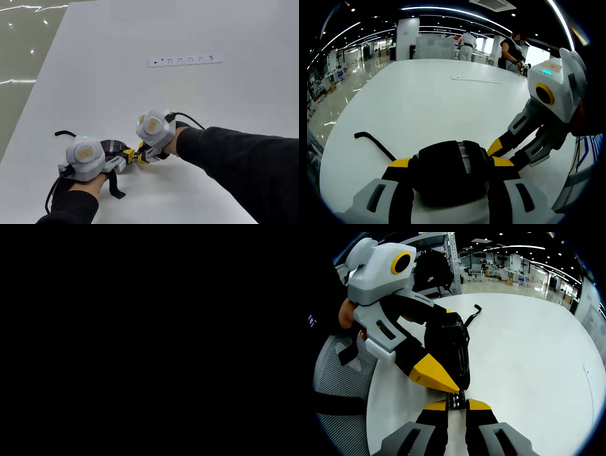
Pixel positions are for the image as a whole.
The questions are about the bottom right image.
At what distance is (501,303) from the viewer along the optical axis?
29.5 centimetres

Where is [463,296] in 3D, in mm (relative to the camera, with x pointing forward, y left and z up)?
(365, -23, 225)

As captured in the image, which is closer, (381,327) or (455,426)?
(381,327)

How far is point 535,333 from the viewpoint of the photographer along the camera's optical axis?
0.193 m

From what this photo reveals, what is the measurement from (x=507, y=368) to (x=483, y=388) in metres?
0.055

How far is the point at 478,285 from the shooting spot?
2.748 m

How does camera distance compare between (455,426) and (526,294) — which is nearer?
(455,426)

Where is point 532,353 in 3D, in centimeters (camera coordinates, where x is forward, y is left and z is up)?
(16.1, -15.3, -0.4)

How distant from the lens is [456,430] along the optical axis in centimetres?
10.2

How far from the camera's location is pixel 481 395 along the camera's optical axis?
12.9 cm

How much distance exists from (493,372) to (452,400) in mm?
81

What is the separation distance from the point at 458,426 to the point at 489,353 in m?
0.133

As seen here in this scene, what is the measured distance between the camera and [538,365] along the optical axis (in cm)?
14.3

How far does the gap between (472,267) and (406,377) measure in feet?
15.052

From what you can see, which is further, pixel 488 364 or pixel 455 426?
pixel 488 364

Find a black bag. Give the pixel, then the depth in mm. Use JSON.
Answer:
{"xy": [449, 346], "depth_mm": 106}

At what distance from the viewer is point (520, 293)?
7.645ft

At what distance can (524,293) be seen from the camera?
2.378m
